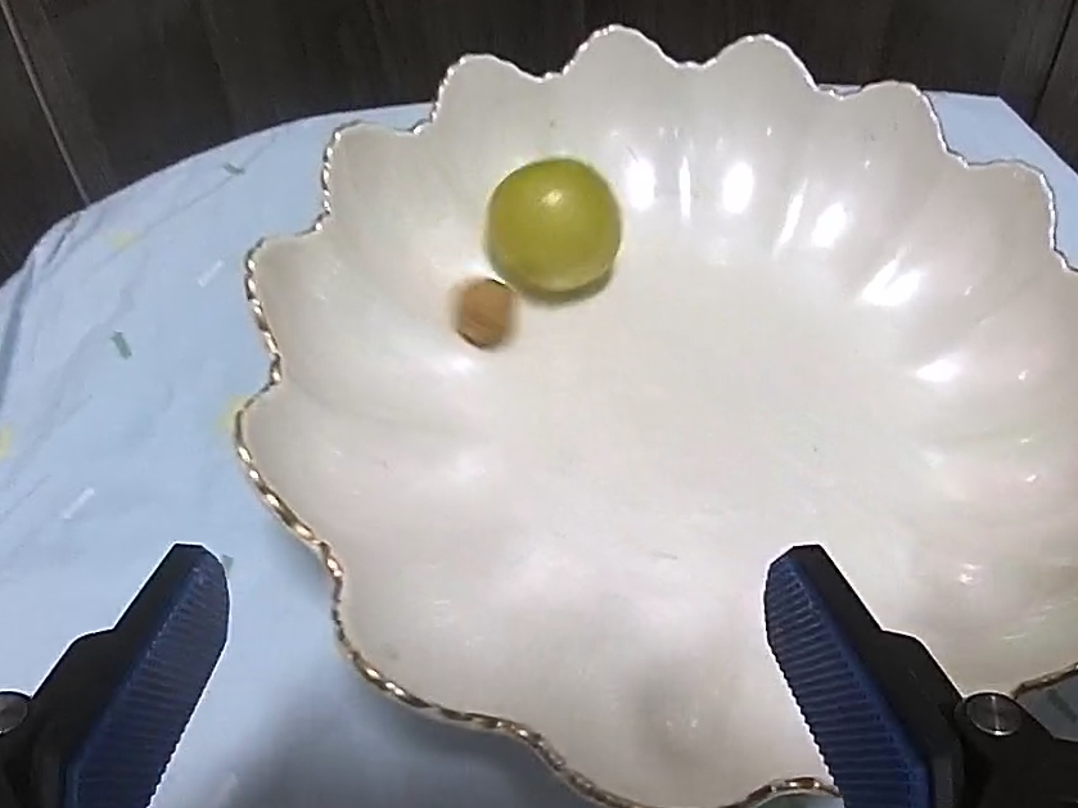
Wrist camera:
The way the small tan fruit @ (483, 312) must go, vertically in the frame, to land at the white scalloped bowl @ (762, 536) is down.
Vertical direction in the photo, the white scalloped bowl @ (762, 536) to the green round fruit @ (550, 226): up.
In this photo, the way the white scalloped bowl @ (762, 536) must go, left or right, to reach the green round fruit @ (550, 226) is left.
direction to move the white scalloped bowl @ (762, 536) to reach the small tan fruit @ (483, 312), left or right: left
